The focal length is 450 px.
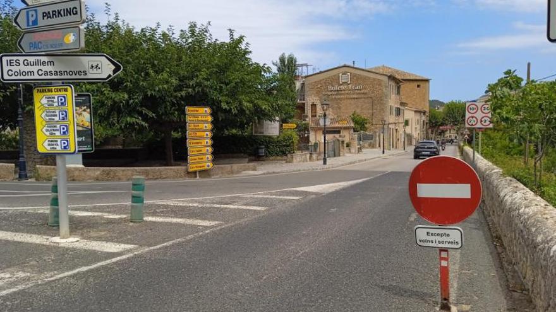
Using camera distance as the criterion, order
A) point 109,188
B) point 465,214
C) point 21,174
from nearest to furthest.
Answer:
point 465,214, point 109,188, point 21,174

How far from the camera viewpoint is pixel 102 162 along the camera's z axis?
27906 mm

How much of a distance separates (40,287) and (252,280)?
2.31 metres

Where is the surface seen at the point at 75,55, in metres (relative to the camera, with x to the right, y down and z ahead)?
(-3.12, -1.56, 6.94)

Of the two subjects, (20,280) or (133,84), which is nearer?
(20,280)

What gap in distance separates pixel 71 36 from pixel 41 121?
1437 millimetres

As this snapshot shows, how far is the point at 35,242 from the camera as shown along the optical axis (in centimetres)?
702

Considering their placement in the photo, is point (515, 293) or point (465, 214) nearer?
point (465, 214)

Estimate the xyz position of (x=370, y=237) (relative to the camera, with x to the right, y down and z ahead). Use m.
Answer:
(1.51, 1.34, 7.34)

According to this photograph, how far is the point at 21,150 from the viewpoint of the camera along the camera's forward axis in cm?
1925

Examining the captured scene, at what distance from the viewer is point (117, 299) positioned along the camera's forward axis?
14.8ft

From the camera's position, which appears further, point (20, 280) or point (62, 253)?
point (62, 253)

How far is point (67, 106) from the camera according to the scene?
7.10 m

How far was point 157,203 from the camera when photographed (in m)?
11.2

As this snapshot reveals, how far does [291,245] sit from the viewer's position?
6.80 metres

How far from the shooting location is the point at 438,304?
440 cm

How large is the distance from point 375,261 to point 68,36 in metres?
5.63

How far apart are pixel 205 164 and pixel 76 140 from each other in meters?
12.3

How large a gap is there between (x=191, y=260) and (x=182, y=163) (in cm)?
2168

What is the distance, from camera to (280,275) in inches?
210

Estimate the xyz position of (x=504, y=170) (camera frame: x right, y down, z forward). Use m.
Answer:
(5.60, 0.36, 11.12)

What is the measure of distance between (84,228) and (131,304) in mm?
4217

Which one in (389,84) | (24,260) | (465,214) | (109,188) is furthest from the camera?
(389,84)
